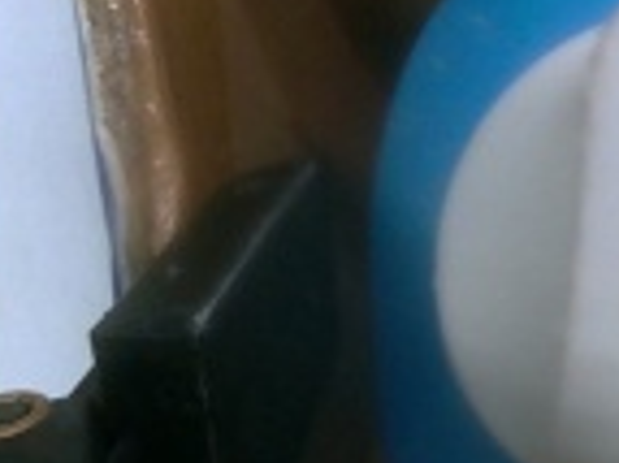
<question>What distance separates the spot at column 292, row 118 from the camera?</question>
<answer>14.3 cm</answer>
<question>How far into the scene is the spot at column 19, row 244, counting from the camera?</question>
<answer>28.4 cm</answer>
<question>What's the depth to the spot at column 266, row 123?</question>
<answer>12.3 cm</answer>
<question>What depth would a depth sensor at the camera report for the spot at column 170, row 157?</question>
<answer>8.5 cm</answer>
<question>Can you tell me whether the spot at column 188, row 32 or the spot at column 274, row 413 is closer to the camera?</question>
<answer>the spot at column 274, row 413</answer>
